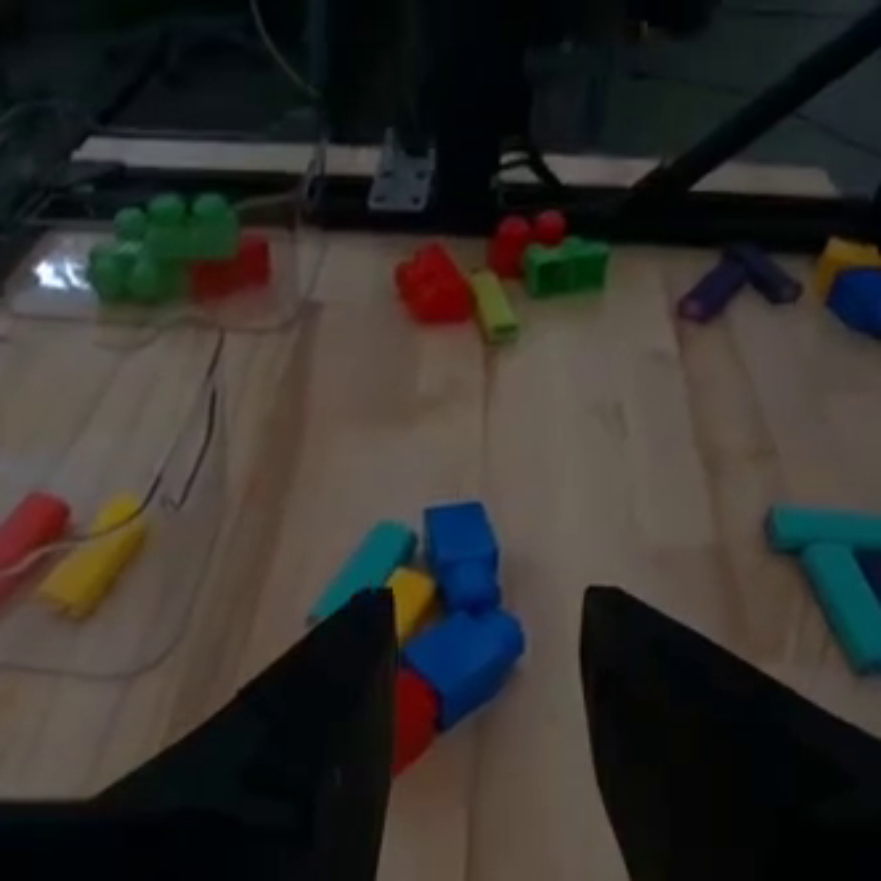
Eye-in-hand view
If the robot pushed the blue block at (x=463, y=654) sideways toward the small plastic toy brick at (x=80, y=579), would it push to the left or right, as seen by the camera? left
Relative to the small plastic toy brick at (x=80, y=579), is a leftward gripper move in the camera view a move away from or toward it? toward
